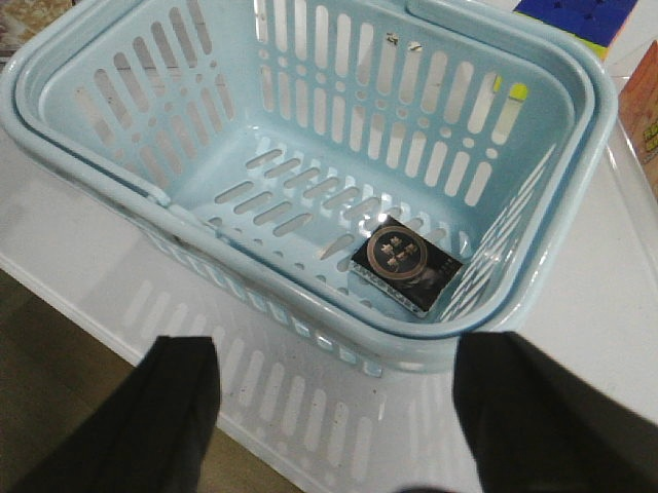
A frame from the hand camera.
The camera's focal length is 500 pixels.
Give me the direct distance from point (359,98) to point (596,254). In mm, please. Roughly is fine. The distance is about 244 millimetres.
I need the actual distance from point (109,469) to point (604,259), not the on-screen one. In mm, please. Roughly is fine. Just about 452 millimetres.
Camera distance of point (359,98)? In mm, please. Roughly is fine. Around 411 millimetres.
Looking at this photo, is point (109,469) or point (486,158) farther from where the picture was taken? Point (486,158) is more distant.
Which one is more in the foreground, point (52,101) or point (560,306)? Point (52,101), it seems.
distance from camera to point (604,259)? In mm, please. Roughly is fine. It's about 437 millimetres away.
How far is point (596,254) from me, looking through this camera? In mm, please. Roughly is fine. 439 millimetres or so.
